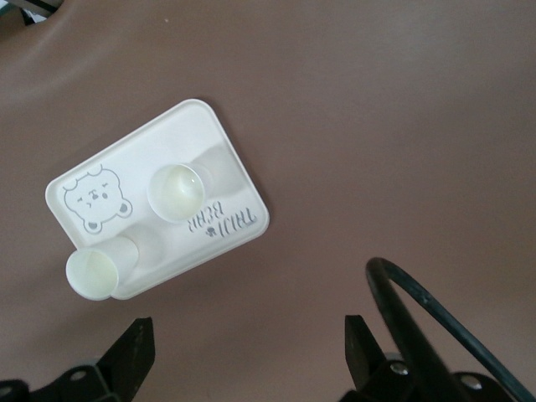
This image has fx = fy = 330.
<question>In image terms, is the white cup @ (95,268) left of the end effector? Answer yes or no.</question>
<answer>Yes.</answer>
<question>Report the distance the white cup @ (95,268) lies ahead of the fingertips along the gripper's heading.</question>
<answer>276 millimetres.</answer>
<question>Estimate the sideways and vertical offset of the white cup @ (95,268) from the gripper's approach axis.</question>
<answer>Left 226 millimetres, then down 63 millimetres.</answer>
